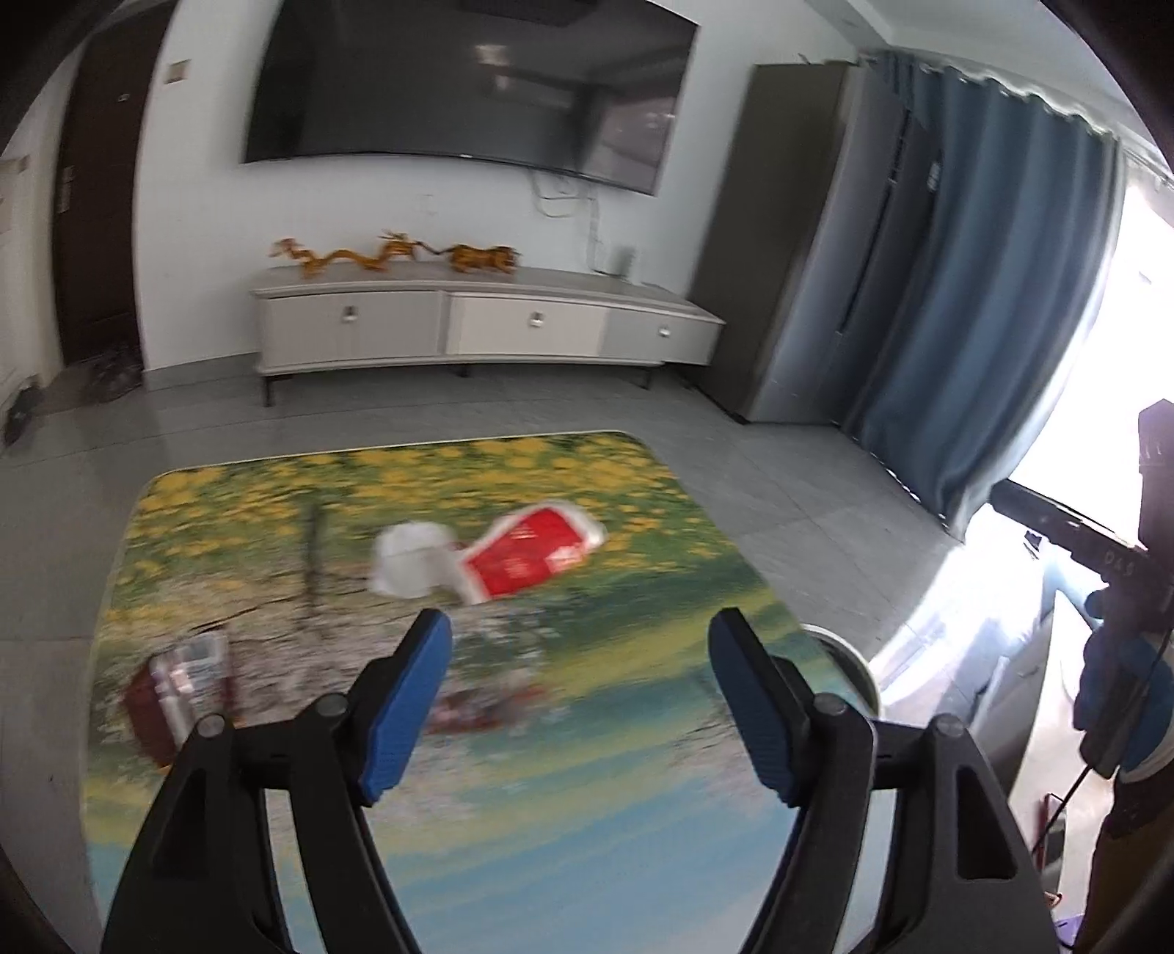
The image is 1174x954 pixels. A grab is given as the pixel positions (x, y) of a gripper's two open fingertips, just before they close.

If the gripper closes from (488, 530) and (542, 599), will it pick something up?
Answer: Yes

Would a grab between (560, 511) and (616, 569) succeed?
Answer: No

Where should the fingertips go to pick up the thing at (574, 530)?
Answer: [[424, 601], [470, 533]]

